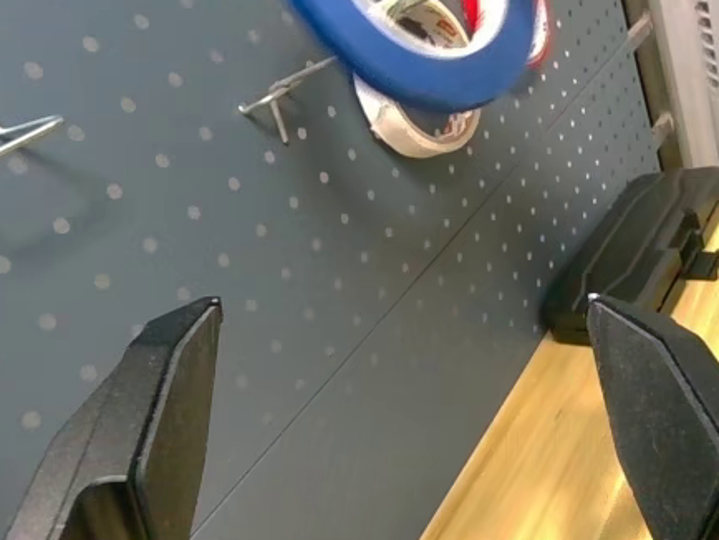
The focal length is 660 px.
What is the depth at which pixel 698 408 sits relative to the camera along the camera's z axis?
0.284ft

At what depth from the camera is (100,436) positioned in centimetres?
8.4

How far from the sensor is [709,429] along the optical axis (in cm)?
8.3

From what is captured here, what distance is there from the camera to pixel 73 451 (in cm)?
8.2

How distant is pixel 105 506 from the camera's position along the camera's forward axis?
7.9 cm

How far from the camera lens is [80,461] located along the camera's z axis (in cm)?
8.1

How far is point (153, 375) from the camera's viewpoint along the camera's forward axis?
96 mm
